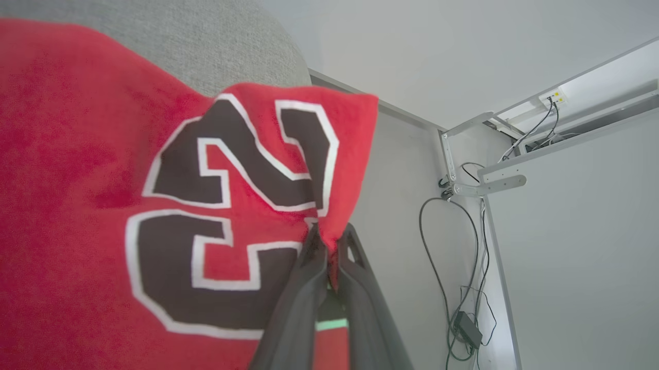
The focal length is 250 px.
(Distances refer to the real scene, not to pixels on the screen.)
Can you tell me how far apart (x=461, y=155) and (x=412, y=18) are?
0.69 meters

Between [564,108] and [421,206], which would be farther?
[564,108]

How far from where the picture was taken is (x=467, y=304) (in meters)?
0.84

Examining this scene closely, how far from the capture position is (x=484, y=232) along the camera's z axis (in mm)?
1016

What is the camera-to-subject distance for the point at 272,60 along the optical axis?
25.8 cm

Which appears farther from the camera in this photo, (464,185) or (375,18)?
(464,185)

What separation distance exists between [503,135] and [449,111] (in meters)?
0.76

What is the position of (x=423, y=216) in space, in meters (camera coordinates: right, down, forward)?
(0.317, 0.101, 0.856)

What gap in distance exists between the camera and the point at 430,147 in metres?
0.99

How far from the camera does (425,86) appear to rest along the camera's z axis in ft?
2.43

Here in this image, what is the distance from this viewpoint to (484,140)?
48.54 inches

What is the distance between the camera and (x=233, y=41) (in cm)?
23.6

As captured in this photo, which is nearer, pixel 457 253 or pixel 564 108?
pixel 457 253

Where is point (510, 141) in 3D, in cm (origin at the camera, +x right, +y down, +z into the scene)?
(102.5, -25.6, 142.7)

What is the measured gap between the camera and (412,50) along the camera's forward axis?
2.021 feet

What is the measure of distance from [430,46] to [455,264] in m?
0.69

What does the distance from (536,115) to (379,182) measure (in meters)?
1.08
